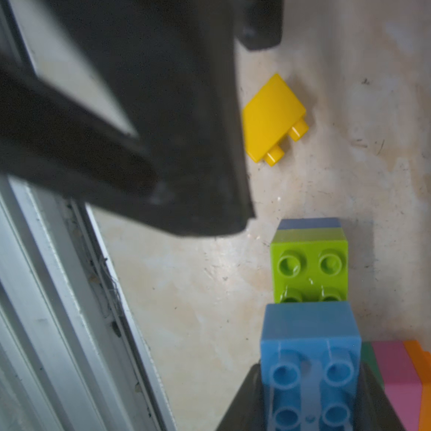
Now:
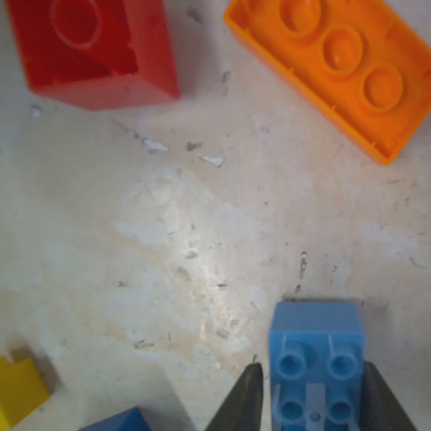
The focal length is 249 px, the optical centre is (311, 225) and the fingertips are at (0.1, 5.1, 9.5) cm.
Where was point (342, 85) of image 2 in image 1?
out of view
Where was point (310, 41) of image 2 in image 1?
out of view
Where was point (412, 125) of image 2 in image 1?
out of view
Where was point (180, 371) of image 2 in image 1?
[376, 178]
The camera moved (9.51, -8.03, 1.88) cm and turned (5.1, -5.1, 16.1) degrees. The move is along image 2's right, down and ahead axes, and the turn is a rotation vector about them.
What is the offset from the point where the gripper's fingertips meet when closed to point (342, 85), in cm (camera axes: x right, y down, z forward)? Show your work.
Same point in image 1: out of view, so can't triangulate
Depth by eye ≈ 7.9 cm
Right of the camera ≈ 1.0 cm
Down from the camera ≈ -4.1 cm
From the fingertips = (right, down, depth) - fingertips = (1.0, -4.1, 7.9) - (0.1, 5.1, 9.5) = (0.9, -9.2, -1.6) cm
Would the fingertips close on that exact spot? no
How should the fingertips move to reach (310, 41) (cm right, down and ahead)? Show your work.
Same point in image 1: out of view, so can't triangulate
Depth by eye ≈ 7.6 cm
Right of the camera ≈ -0.1 cm
Down from the camera ≈ -5.3 cm
From the fingertips = (right, down, depth) - fingertips = (-0.1, -5.3, 7.6) - (0.1, 5.1, 9.5) = (-0.2, -10.4, -1.9) cm
Would the fingertips close on that exact spot? no
